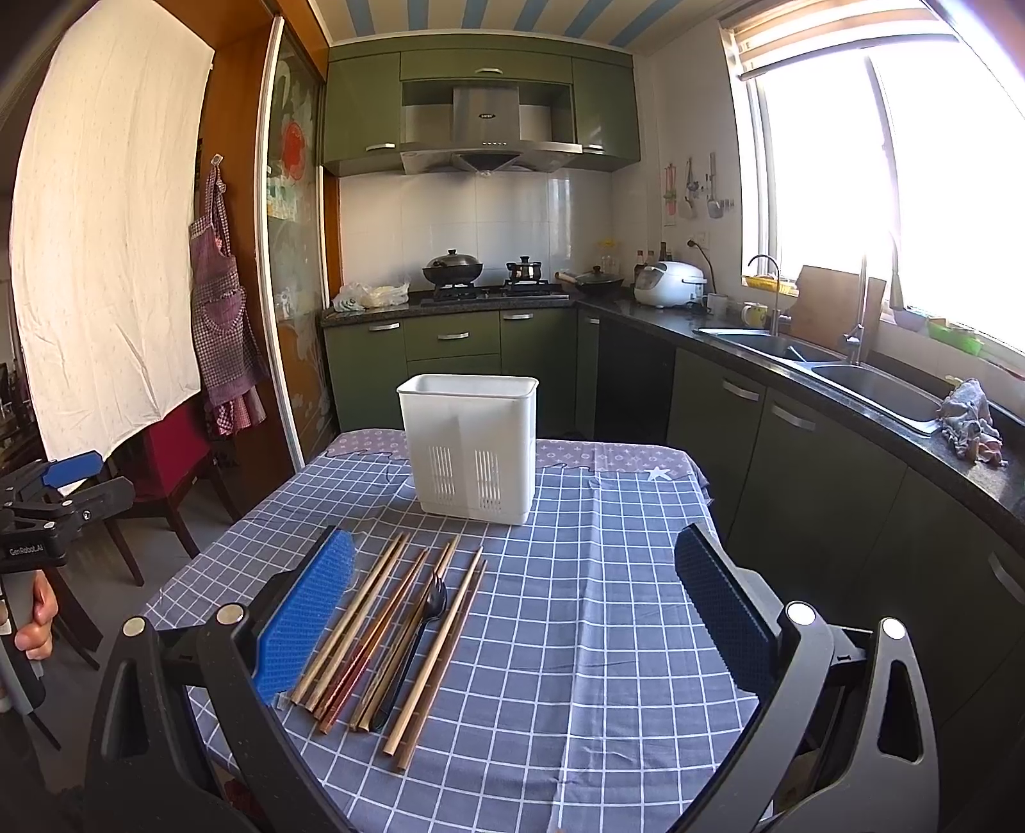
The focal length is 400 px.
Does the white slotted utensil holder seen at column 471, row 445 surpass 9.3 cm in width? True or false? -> True
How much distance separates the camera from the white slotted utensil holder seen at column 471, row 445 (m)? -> It's roughly 0.40 m from the lens.
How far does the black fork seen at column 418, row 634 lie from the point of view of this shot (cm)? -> About 29 cm.
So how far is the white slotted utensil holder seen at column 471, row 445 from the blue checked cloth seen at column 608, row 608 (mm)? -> 210 mm or so.
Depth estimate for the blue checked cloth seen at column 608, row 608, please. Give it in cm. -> The camera is 32 cm from the blue checked cloth seen at column 608, row 608.
